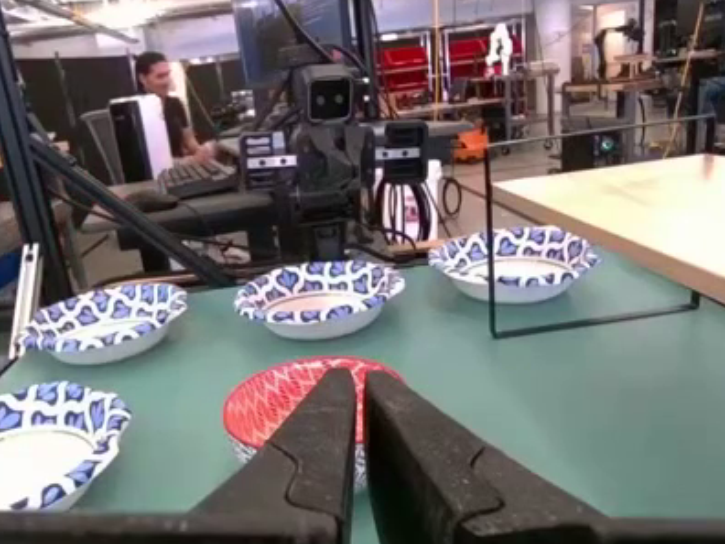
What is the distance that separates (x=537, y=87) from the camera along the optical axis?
412.1 centimetres

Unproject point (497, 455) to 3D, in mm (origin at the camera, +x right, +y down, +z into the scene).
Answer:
(16, 22, 73)

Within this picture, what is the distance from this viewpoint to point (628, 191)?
1.496 ft

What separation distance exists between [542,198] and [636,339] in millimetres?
189

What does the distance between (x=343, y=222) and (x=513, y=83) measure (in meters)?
3.647

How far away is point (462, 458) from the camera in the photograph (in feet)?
0.232

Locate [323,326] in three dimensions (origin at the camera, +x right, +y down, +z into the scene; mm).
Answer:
(-41, 56, 597)

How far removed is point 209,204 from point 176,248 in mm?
429

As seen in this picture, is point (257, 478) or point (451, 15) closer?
point (257, 478)

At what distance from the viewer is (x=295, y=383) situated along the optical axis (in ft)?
1.582

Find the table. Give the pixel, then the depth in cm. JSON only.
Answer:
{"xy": [169, 429], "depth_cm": 46.9}

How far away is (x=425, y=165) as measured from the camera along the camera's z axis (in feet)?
2.020

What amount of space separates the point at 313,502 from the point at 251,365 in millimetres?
525

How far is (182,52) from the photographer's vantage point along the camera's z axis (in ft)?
12.306

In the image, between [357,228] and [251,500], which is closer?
[251,500]

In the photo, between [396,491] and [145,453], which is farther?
[145,453]

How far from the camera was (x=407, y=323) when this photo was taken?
2.097ft

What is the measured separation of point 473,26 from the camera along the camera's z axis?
13.596ft
